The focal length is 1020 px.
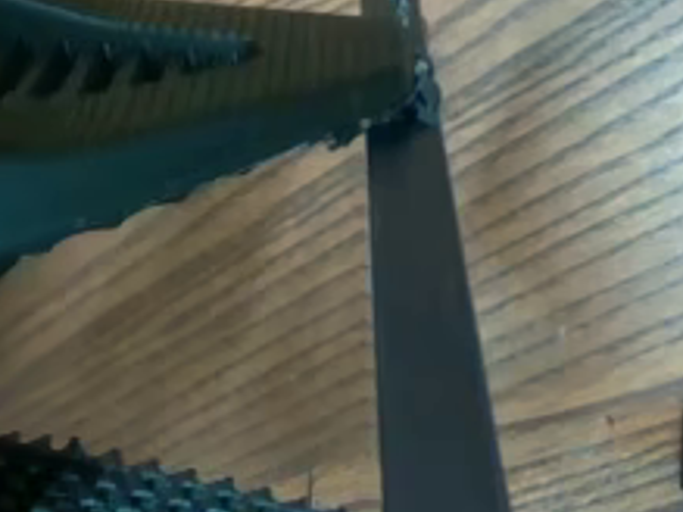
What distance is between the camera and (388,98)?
0.337 feet

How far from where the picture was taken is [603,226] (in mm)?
272

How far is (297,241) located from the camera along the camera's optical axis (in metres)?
0.310

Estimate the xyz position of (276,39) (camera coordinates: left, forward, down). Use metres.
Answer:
(0.007, 0.107, -0.023)

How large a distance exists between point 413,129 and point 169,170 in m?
0.025

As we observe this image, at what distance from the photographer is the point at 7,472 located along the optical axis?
0.171 meters

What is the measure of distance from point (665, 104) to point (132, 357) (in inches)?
7.16

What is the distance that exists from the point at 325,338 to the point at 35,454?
135 millimetres

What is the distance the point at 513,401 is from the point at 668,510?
0.050 metres

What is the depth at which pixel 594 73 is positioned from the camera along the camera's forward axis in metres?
0.276

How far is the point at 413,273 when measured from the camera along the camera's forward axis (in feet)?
0.284

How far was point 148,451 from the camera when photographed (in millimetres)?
326

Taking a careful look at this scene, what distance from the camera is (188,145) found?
9.5cm

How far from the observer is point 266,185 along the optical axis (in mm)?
317

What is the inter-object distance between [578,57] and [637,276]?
6.4 centimetres

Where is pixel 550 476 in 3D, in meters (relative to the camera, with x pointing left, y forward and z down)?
(-0.057, 0.273, 0.060)

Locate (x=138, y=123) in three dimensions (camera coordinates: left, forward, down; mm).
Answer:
(18, 94, -12)

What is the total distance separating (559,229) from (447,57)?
0.061m
